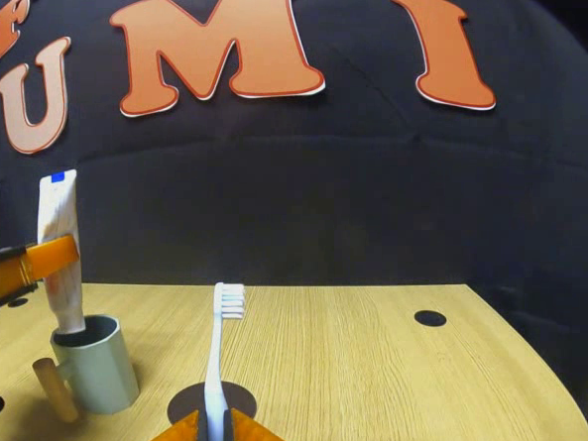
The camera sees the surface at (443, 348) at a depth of 37.4 cm.
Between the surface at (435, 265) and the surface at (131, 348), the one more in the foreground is the surface at (131, 348).
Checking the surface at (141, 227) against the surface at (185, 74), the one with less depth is the surface at (185, 74).
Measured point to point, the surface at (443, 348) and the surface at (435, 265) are 22.4 cm apart.
